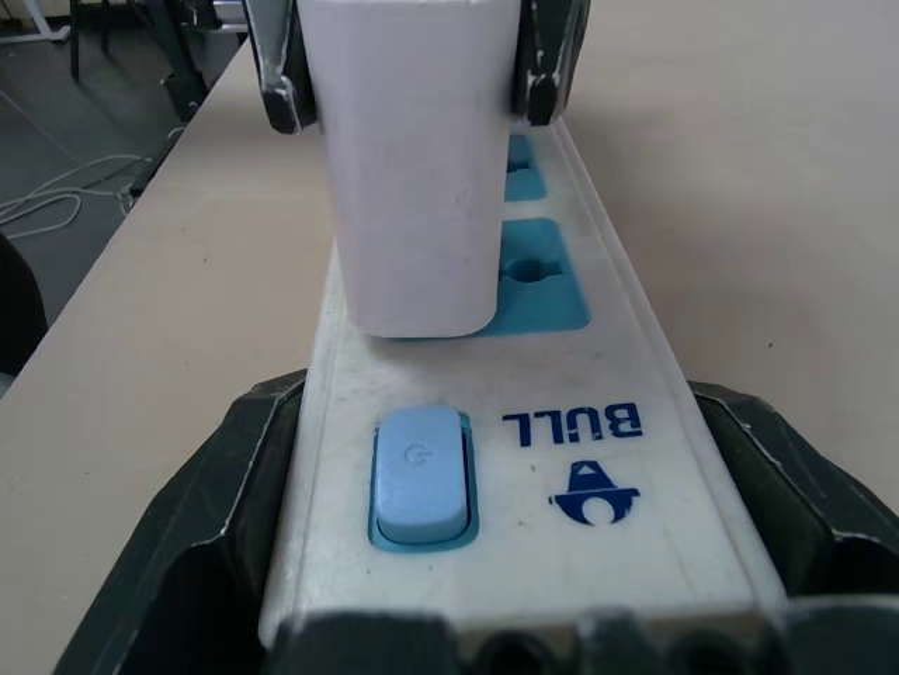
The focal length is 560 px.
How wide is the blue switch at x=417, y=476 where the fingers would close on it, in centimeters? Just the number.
1.1
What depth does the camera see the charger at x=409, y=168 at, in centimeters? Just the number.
7.0
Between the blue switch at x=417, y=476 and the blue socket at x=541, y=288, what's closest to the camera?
blue switch
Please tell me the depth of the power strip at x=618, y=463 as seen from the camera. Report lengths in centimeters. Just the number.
6.9
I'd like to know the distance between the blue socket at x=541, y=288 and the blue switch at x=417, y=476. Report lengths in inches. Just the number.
1.6
